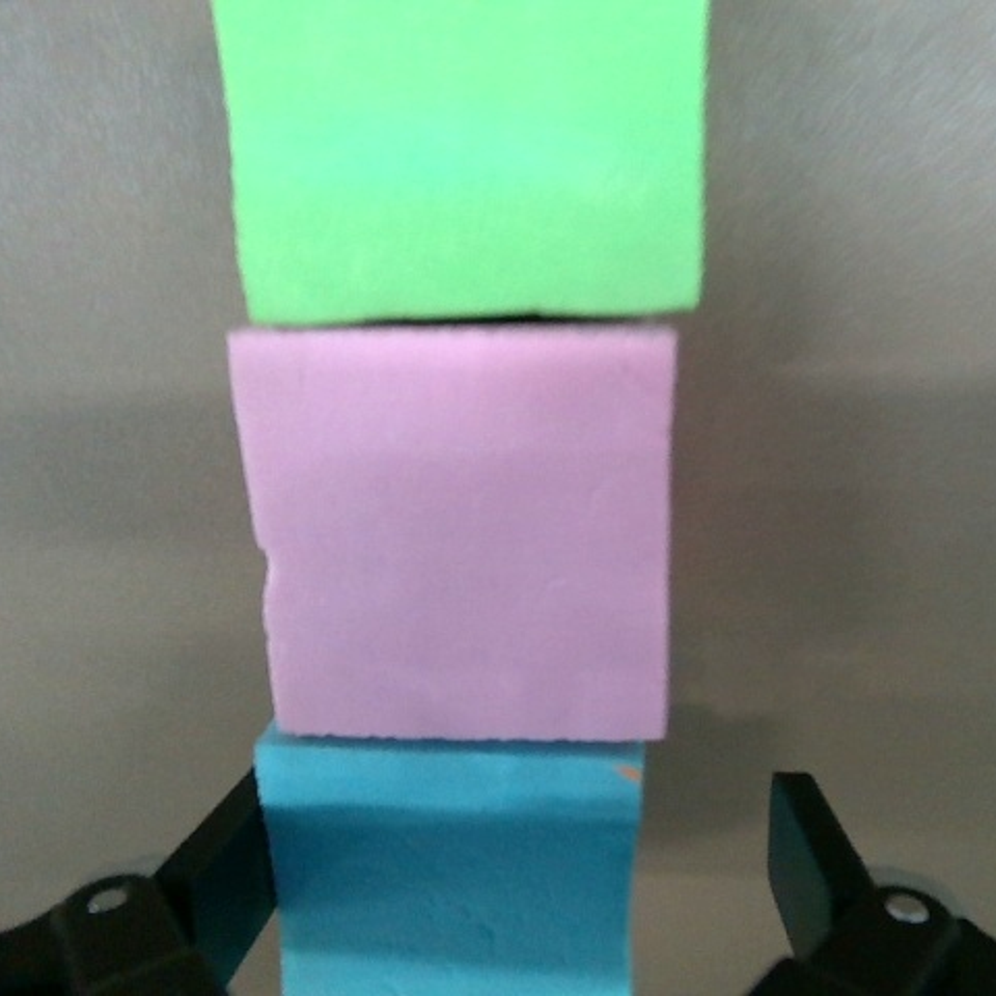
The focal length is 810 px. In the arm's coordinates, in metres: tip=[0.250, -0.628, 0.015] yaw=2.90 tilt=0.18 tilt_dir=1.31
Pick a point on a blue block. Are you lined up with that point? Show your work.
Blue block: pixel (447, 870)
Spot straight below the gripper: (534, 811)
Error right in the image ≈ -0.011 m
Error up in the image ≈ 0.013 m (measured parallel to the ground, though from here the point appears below the landing spot)
Image right, in the arm's axes = (cos(yaw), sin(yaw)) = (cos(2.90), sin(2.90)) = (-0.971, 0.239)
Image up, in the arm's axes = (-sin(yaw), cos(yaw)) = (-0.239, -0.971)
Move = error right × image right + error up × image up = -0.011 × (-0.971, 0.239) + 0.013 × (-0.239, -0.971) = (0.008, -0.015) m
Goal = tip + move = (0.250, -0.628) + (0.008, -0.015) = (0.258, -0.643) m
Distance to move = √(0.008² + (-0.015)²) = 0.017 m
Lined up (within 0.02 m)? 0.017 < 0.02, so yes
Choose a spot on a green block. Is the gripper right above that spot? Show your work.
Green block: pixel (447, 156)
Spot straight below the gripper: (534, 811)
Error right in the image ≈ -0.005 m
Error up in the image ≈ 0.119 m
Image right, in the arm's axes = (cos(yaw), sin(yaw)) = (cos(2.90), sin(2.90)) = (-0.971, 0.239)
Image up, in the arm's axes = (-sin(yaw), cos(yaw)) = (-0.239, -0.971)
Move = error right × image right + error up × image up = -0.005 × (-0.971, 0.239) + 0.119 × (-0.239, -0.971) = (-0.024, -0.117) m
Goal = tip + move = (0.250, -0.628) + (-0.024, -0.117) = (0.226, -0.745) m
Distance to move = √((-0.024)² + (-0.117)²) = 0.119 m
Lined up (within 0.02 m)? 0.119 ≥ 0.02, so no
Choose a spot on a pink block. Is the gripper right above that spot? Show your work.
Pink block: pixel (457, 486)
Spot straight below the gripper: (534, 811)
Error right in the image ≈ -0.006 m
Error up in the image ≈ 0.077 m
Image right, in the arm's axes = (cos(yaw), sin(yaw)) = (cos(2.90), sin(2.90)) = (-0.971, 0.239)
Image up, in the arm's axes = (-sin(yaw), cos(yaw)) = (-0.239, -0.971)
Move = error right × image right + error up × image up = -0.006 × (-0.971, 0.239) + 0.077 × (-0.239, -0.971) = (-0.013, -0.076) m
Goal = tip + move = (0.250, -0.628) + (-0.013, -0.076) = (0.237, -0.704) m
Distance to move = √((-0.013)² + (-0.076)²) = 0.077 m
Lined up (within 0.02 m)? 0.077 ≥ 0.02, so no
